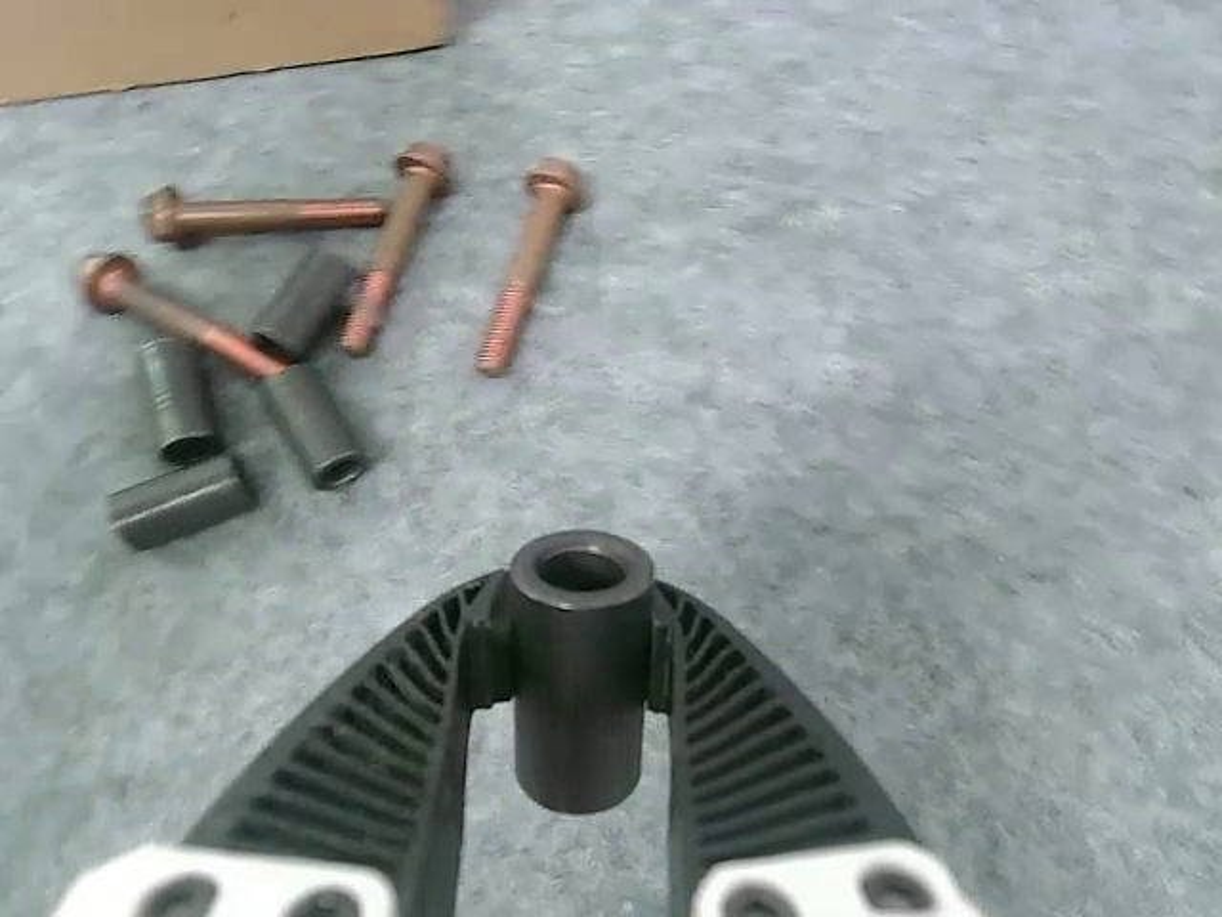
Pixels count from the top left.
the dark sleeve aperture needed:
0.019 m.
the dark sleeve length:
0.044 m.
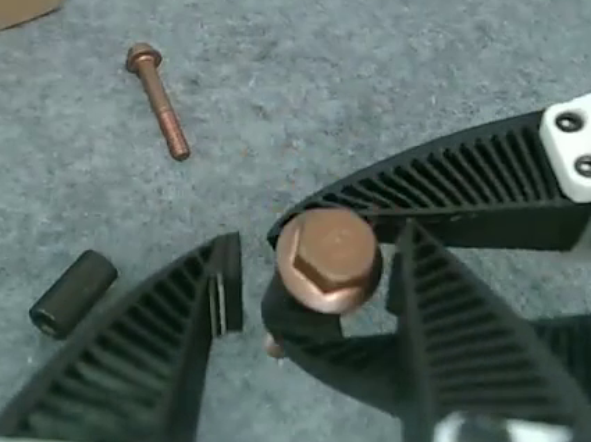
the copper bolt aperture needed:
0.021 m.
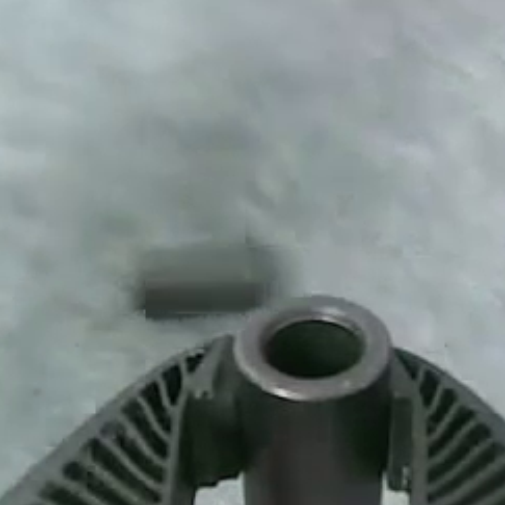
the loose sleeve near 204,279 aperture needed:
0.019 m.
